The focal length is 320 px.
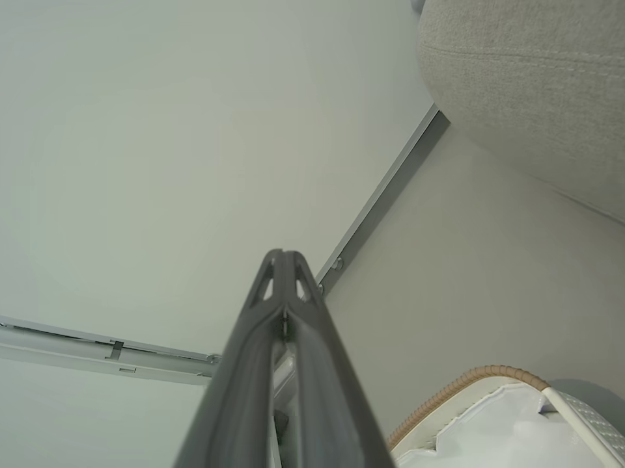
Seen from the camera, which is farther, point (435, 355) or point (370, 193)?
point (370, 193)

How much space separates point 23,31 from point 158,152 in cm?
26.5

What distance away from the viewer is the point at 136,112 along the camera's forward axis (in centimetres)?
52.6

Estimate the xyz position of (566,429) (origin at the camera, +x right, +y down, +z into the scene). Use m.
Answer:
(0.266, 0.206, 0.353)

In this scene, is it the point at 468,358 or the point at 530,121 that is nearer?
the point at 530,121

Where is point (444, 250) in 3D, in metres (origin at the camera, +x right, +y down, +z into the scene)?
(0.246, 0.032, 0.635)

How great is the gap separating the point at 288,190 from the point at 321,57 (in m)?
0.258

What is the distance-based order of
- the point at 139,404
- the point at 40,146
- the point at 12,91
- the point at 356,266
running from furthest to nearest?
the point at 356,266, the point at 139,404, the point at 40,146, the point at 12,91

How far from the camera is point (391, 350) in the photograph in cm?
66.2

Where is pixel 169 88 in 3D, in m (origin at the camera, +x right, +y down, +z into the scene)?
(-0.245, -0.252, 0.523)

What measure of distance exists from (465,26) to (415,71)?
388 millimetres

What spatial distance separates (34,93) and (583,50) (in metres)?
0.676

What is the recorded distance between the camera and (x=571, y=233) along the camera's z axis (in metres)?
0.467

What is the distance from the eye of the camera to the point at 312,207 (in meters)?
0.726

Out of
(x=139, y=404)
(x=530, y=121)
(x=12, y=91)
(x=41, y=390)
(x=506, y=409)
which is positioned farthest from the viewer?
(x=139, y=404)

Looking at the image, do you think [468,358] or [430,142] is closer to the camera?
[468,358]

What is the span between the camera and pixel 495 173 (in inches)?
23.33

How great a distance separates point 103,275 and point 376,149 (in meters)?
0.664

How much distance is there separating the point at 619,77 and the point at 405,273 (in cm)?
55.0

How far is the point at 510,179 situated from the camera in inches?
22.33

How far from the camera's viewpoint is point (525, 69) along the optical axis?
0.739ft

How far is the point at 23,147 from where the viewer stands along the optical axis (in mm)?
493

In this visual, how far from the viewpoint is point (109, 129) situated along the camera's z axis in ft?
1.723
